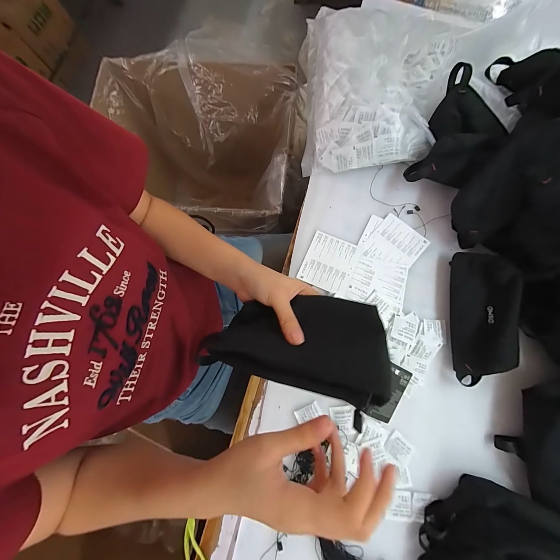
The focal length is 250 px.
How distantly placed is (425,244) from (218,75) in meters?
0.731

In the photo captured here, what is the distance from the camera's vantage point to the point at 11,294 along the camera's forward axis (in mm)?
178

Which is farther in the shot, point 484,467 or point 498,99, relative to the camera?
point 498,99

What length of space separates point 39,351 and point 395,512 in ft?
1.652

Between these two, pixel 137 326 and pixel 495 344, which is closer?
pixel 137 326

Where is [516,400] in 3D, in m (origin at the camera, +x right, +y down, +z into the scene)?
(0.378, 0.193, 0.392)

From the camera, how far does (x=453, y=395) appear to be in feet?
1.320

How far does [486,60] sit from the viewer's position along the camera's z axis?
1.575 feet

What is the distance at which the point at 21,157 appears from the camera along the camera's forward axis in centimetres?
17.4

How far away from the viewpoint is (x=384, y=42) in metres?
0.471

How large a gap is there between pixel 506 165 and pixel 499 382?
1.129ft

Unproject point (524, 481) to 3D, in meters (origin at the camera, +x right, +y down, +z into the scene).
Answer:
(0.386, 0.319, 0.387)

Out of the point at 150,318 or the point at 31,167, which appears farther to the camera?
the point at 150,318

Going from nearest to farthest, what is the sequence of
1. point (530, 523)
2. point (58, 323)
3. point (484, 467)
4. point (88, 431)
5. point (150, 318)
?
1. point (58, 323)
2. point (88, 431)
3. point (150, 318)
4. point (530, 523)
5. point (484, 467)

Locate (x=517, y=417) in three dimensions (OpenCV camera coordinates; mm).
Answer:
(378, 219, 390)

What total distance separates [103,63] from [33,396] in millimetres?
1048

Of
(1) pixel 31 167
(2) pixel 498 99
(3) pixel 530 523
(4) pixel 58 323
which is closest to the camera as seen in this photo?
(1) pixel 31 167

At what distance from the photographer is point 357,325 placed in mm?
230

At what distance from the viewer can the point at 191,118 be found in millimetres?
916

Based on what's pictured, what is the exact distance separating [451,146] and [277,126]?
501 millimetres

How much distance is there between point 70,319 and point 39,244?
0.220 ft

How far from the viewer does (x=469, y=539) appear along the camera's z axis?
0.323 metres

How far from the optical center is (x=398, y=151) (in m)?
0.453
